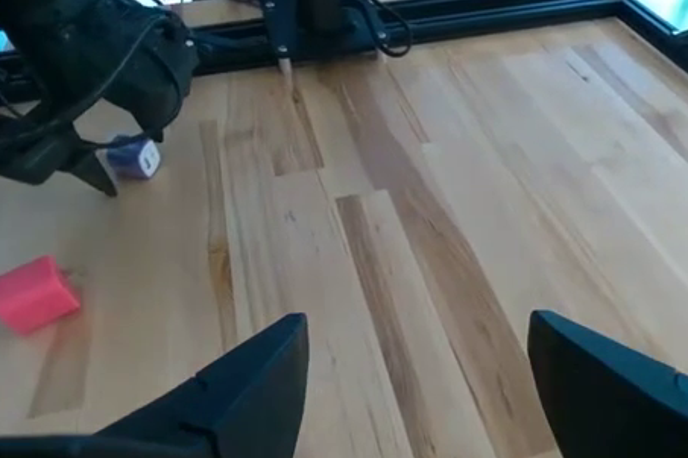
Were the charger moved across to the gripper's other side, would it appear right of the gripper in the image? Yes.
Which vertical edge of the frame is not the closest one to the charger, left or right? Right.
To lose sight of the pink block at x=32, y=294 as quickly as possible by panning, which way should the camera go, left or right? Right.
